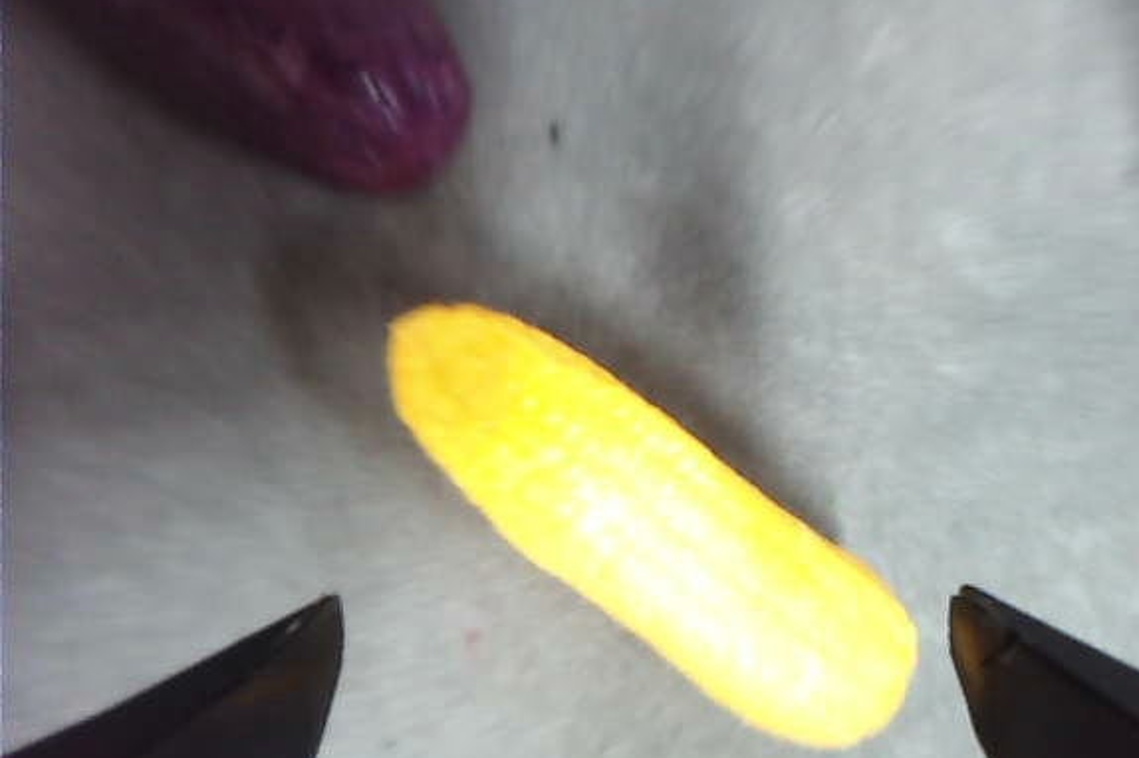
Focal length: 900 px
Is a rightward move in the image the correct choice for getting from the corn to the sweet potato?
no
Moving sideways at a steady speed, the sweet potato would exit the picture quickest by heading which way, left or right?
left
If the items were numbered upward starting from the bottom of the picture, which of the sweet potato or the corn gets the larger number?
the sweet potato
